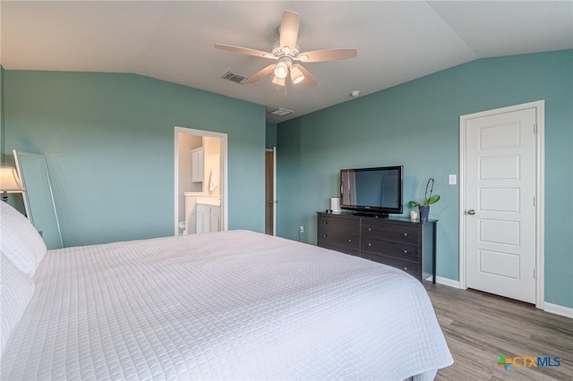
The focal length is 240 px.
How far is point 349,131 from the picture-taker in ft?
13.6

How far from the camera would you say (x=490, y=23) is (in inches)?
81.0

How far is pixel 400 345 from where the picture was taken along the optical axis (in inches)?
42.6

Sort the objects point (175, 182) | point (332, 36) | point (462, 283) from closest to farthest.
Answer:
point (332, 36) < point (462, 283) < point (175, 182)

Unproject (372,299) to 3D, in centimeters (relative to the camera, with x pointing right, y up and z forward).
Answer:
(37, -47, 105)

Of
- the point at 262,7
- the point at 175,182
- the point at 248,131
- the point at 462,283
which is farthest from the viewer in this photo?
the point at 248,131

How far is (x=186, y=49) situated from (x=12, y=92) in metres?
1.88

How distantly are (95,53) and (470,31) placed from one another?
3.61 meters

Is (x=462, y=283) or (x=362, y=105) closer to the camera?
(x=462, y=283)

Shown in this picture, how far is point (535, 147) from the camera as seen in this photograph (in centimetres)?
240

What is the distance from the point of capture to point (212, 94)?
12.4ft

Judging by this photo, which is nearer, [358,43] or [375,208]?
[358,43]

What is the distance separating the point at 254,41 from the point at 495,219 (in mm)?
3147

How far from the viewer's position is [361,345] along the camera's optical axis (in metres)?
0.95

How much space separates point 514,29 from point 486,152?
1.18m

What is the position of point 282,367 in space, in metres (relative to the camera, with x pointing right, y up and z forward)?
(-0.01, -0.55, 0.76)

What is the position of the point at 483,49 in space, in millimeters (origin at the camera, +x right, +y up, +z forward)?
(2013, 1444, 2506)

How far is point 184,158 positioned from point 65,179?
122 inches

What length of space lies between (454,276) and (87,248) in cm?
374

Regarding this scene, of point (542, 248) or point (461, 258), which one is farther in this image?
point (461, 258)

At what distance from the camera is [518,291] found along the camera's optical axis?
2.52 metres

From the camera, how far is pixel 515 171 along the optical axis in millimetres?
2531

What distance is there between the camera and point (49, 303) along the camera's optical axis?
92 cm
